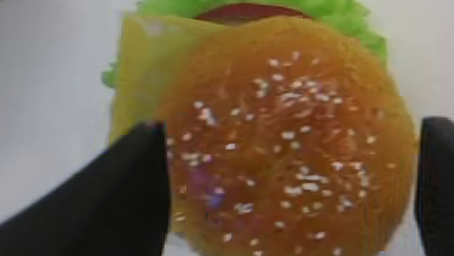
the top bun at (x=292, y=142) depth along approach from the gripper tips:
5.3 centimeters
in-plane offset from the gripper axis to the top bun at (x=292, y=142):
right: 0.2 centimeters, then down: 2.1 centimeters
